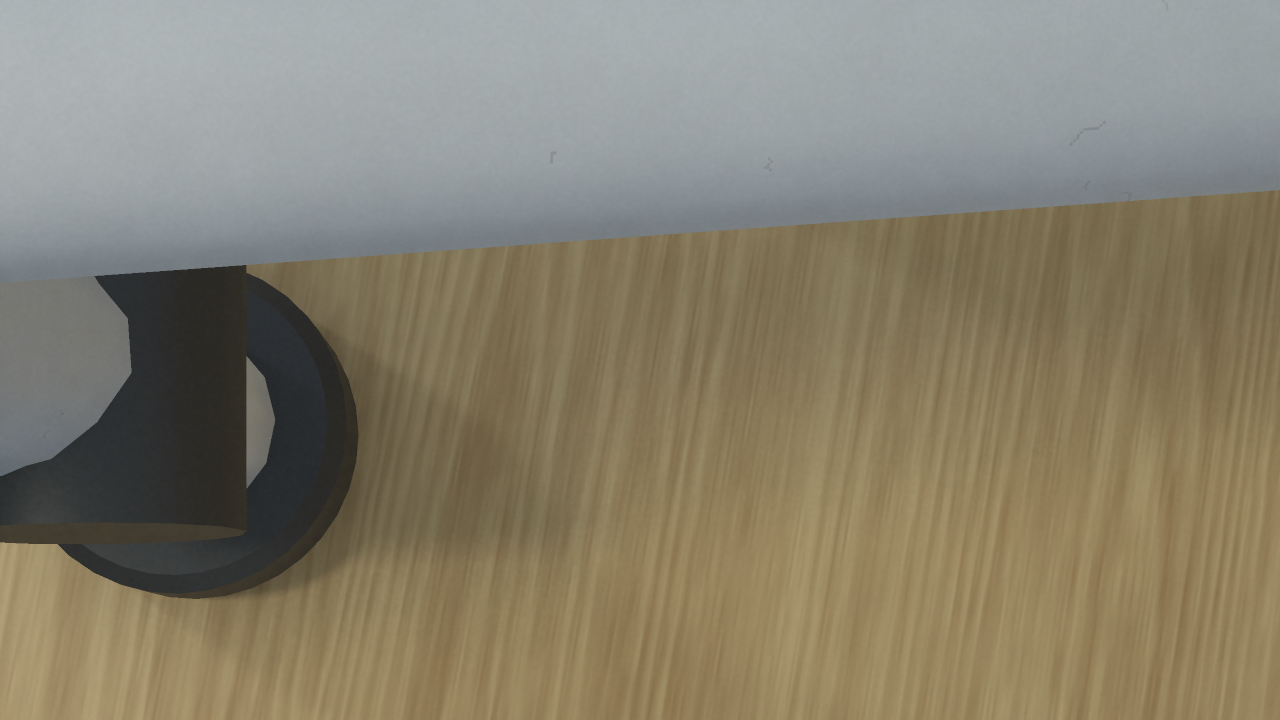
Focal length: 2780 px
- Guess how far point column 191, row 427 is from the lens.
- 0.518 m
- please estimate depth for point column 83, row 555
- 0.631 m
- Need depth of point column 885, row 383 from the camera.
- 0.669 m
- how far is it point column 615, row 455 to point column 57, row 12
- 0.335 m
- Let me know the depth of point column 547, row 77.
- 0.356 m
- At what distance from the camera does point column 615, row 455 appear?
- 0.667 m
